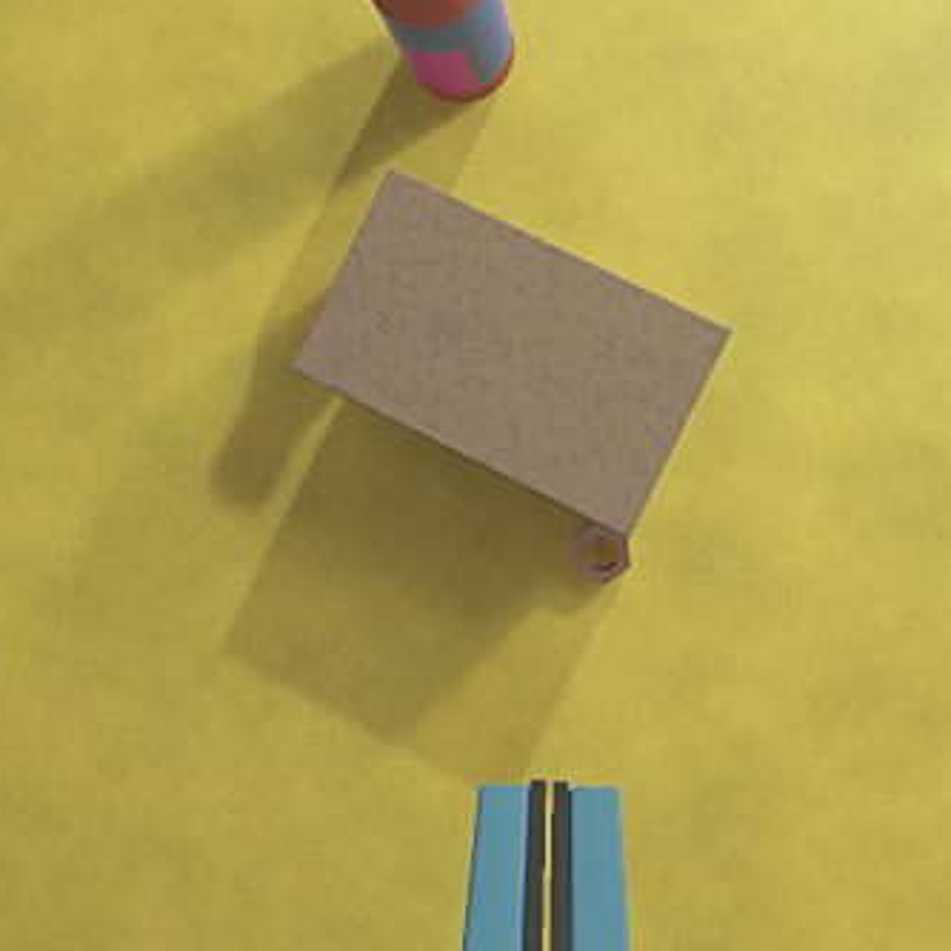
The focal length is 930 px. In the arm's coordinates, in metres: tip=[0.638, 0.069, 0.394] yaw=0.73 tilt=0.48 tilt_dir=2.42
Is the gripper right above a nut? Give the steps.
Nut: pixel (598, 572)
Going straight down, the gripper lands at: (594, 558)
Offset right in the picture ≈ 0.002 m
Offset up in the picture ≈ -0.004 m
Picture right, in the arm's axes = (cos(yaw), sin(yaw)) = (cos(0.73), sin(0.73)) = (0.745, 0.667)
Picture up, in the arm's axes = (-sin(yaw), cos(yaw)) = (-0.667, 0.745)
Move = offset right × picture right + offset up × picture up = 0.002 × (0.745, 0.667) + (-0.004) × (-0.667, 0.745) = (0.004, -0.002) m
Target = tip + move = (0.638, 0.069) + (0.004, -0.002) = (0.642, 0.067) m
Length of the move = √(0.004² + (-0.002)²) = 0.004 m
Lined up (within 0.02 m)? 0.004 < 0.02, so yes
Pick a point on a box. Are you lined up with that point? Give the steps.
Box: pixel (512, 352)
Going straight down, the gripper lands at: (594, 558)
Offset right in the picture ≈ -0.032 m
Offset up in the picture ≈ 0.090 m
Picture right, in the arm's axes = (cos(yaw), sin(yaw)) = (cos(0.73), sin(0.73)) = (0.745, 0.667)
Picture up, in the arm's axes = (-sin(yaw), cos(yaw)) = (-0.667, 0.745)
Move = offset right × picture right + offset up × picture up = -0.032 × (0.745, 0.667) + 0.090 × (-0.667, 0.745) = (-0.084, 0.046) m
Target = tip + move = (0.638, 0.069) + (-0.084, 0.046) = (0.554, 0.115) m
Length of the move = √((-0.084)² + 0.046²) = 0.096 m
Lined up (within 0.02 m)? 0.096 ≥ 0.02, so no
